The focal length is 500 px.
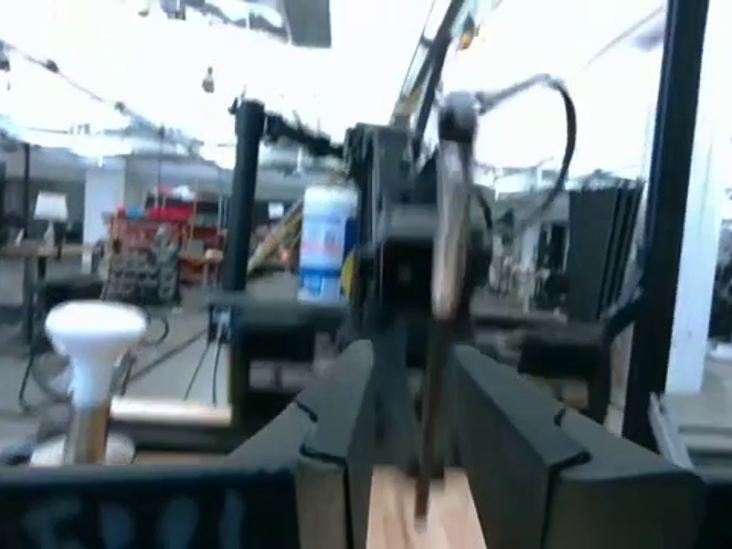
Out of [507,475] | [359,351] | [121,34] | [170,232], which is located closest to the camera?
[507,475]

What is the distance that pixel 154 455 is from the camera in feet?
1.877

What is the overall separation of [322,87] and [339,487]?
170.99 inches

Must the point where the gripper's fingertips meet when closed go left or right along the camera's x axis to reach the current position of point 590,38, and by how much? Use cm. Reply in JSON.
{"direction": "right", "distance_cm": 178.1}

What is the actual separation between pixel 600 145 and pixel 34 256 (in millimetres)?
4782

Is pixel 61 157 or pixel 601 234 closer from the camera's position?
pixel 601 234

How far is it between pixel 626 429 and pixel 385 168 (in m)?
0.455

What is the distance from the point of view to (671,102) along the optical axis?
1.874ft

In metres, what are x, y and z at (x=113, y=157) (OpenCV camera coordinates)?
(-2.209, -1.023, 4.356)

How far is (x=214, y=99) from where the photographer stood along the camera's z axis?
4359 mm

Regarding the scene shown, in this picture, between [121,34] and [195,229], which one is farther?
[195,229]

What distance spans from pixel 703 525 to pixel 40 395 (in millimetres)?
3536

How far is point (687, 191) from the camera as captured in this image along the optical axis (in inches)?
22.96

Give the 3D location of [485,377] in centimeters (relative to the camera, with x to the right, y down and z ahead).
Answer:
(2.1, 1.8, 8.7)

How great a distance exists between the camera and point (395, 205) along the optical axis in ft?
1.003

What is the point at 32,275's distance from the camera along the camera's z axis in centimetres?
408.2

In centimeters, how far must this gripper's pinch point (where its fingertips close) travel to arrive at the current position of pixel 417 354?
14.1

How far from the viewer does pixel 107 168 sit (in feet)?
14.519

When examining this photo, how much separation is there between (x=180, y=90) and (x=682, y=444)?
4.597 metres

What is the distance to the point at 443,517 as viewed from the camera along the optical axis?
489mm

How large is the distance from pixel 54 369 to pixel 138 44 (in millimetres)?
2731

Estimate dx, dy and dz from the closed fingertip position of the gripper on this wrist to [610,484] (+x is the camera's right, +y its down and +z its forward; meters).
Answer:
(0.012, 0.001, -0.061)

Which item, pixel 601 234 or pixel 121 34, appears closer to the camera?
pixel 601 234

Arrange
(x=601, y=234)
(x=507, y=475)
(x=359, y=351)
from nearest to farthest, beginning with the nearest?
(x=507, y=475)
(x=359, y=351)
(x=601, y=234)

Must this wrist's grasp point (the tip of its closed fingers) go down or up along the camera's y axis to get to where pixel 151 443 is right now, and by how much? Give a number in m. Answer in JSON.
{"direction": "down", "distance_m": 0.179}

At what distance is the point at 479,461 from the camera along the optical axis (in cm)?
8.5

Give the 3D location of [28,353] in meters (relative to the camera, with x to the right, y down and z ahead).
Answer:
(-2.483, 0.579, 3.643)
